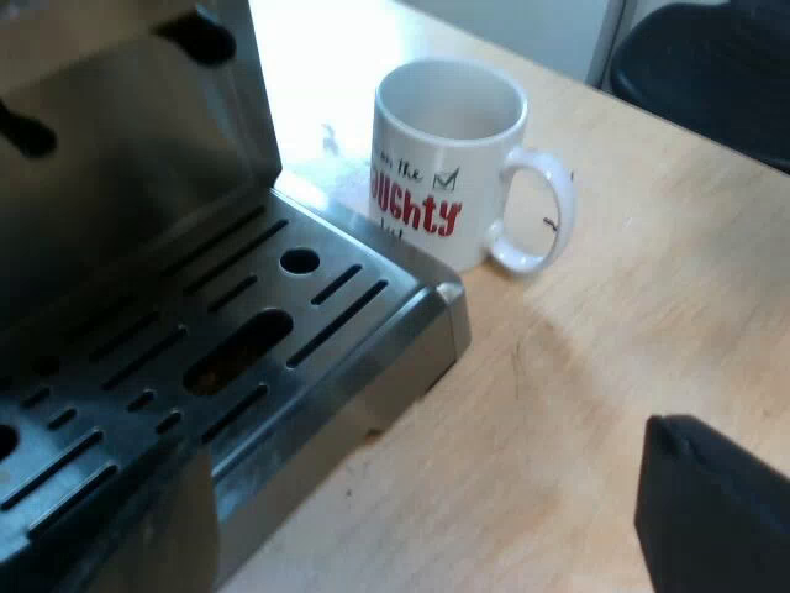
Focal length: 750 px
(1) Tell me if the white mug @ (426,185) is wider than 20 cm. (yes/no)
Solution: No
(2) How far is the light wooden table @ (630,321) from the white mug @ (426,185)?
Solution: 14 cm
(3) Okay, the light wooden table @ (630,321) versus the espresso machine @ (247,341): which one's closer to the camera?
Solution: The espresso machine
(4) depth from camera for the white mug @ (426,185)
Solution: 38 cm
